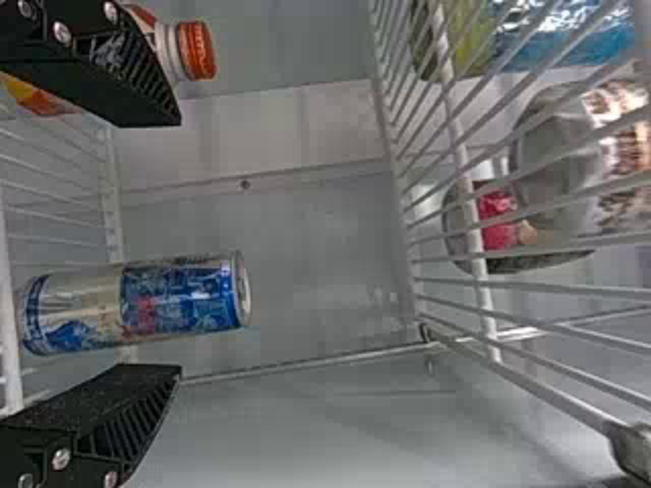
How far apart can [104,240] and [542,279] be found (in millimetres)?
444

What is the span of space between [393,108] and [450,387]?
0.27 meters

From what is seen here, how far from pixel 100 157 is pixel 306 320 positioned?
0.836 ft

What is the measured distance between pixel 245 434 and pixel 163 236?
24.8cm

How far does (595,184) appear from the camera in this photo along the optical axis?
0.16 metres

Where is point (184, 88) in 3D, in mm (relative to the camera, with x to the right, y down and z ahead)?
(-144, -159, 454)

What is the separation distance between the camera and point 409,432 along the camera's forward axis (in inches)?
8.66

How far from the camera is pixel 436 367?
341mm

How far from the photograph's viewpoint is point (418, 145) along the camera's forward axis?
1.455 feet

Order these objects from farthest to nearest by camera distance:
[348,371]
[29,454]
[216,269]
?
[348,371], [216,269], [29,454]

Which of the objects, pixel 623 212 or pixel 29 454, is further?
pixel 623 212

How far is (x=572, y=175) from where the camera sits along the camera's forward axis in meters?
0.17

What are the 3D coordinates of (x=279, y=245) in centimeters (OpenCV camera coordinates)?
(-4.5, 0.1, 44.6)

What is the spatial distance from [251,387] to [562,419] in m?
0.24

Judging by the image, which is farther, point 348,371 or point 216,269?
point 348,371

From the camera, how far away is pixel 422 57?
31.3 cm

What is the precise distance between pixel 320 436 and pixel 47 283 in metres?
0.19

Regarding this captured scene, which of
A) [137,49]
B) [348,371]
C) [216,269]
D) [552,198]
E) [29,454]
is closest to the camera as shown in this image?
[29,454]

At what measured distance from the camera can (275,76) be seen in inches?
18.04

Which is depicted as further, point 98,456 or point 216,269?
point 216,269

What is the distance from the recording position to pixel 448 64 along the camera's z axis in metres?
0.27

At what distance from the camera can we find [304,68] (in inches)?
18.07

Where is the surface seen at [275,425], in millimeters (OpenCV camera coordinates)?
(-29, 108, 263)
